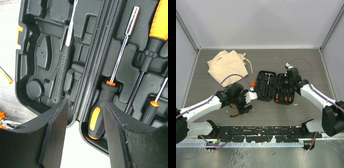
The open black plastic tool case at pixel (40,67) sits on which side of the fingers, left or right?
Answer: left
